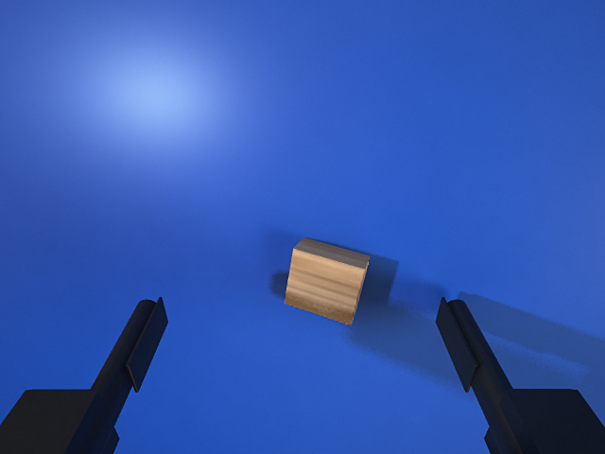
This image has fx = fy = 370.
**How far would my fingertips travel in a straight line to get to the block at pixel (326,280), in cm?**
Approximately 1.4cm

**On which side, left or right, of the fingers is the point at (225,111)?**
Left

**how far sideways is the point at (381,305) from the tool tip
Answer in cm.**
Right: 3.1cm

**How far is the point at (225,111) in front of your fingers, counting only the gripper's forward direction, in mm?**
Approximately 45mm

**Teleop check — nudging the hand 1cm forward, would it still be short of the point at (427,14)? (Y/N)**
Y

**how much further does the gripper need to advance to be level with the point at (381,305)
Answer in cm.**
Approximately 1.1cm

